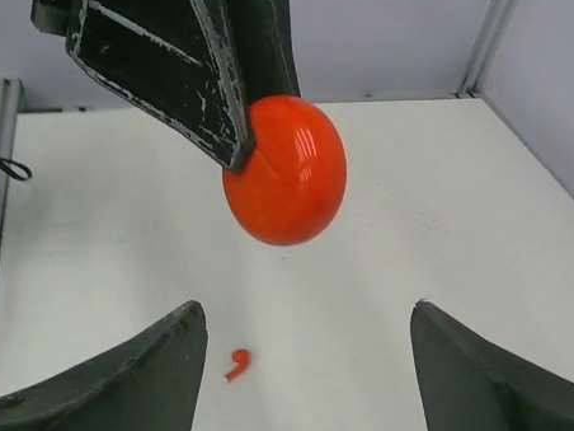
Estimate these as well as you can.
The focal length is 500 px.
Operator: quick check: pixel (528, 206) or pixel (262, 309) closer to cam? Reply in plain English.
Robot: Going with pixel (262, 309).
Operator: From this vantage point, how far off is pixel (394, 287)? Answer in cm. A rough figure will do. Reply in plain English.
Robot: Roughly 51cm.
Operator: I want to know how far pixel (86, 80) is from the camera. Answer in cm. A rough figure will do. Reply in plain English.
Robot: Roughly 73cm from the viewpoint.
Operator: Report the depth value at pixel (353, 289). Answer in cm. A rough figure will do. Reply in plain English.
Robot: The depth is 51cm.
Operator: Of the two, pixel (27, 27) and pixel (287, 271), which one is farther back? Reply in plain English.
Robot: Pixel (27, 27) is deeper.
Operator: Taking depth into account, what's the distance between pixel (394, 287) and pixel (353, 289)? Answer in cm. A rough figure will do. Reply in plain English.
Robot: Straight line: 4cm.
